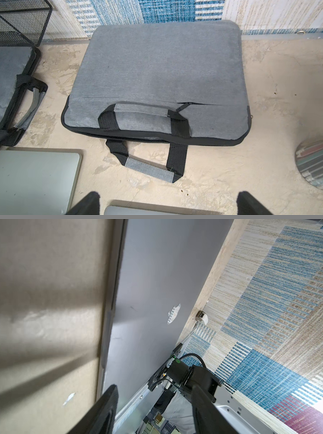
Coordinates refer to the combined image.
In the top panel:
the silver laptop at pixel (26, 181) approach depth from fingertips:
16.6 cm
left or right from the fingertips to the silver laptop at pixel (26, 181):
left
